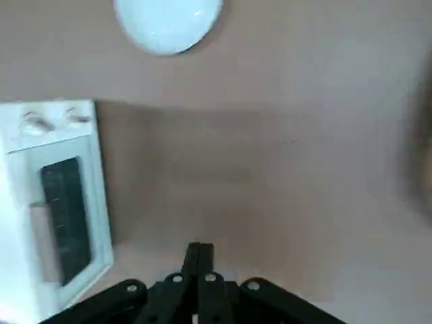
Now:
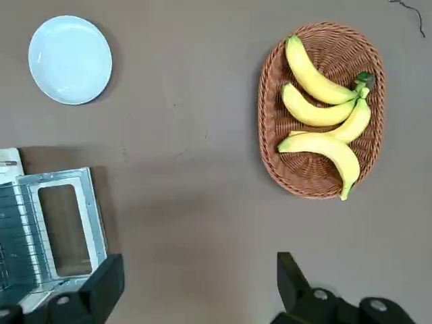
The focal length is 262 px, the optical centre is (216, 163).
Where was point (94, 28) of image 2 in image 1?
out of view
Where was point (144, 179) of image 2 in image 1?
[238, 166]
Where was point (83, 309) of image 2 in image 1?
on the gripper
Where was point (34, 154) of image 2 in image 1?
[110, 111]
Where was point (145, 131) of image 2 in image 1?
[252, 103]
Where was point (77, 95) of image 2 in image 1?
[171, 41]
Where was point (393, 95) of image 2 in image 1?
out of view
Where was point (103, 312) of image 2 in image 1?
on the gripper
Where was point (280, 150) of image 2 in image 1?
out of view
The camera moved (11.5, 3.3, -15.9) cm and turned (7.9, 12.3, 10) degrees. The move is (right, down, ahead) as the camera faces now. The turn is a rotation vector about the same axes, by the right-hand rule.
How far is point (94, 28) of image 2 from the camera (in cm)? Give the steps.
Same point in image 1: out of view, so can't triangulate
Depth ≈ 55.8 cm
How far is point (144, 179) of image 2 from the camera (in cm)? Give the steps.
Same point in image 1: (238, 166)
Lens distortion: small
Without the rotation = (238, 166) rotated by (-7.9, -12.3, -10) degrees = (185, 203)
Disparity in x = 185 - 144 = 41 px
Pixels from centre = 185 - 216 = -31 px
Depth = (focal length * move right - pixels from centre * move ahead) / disparity = (262 * 11.5 - (-31) * (-15.9)) / 41 = (3013 - 492.9) / 41 = 2520.1 / 41 = 61.5 cm
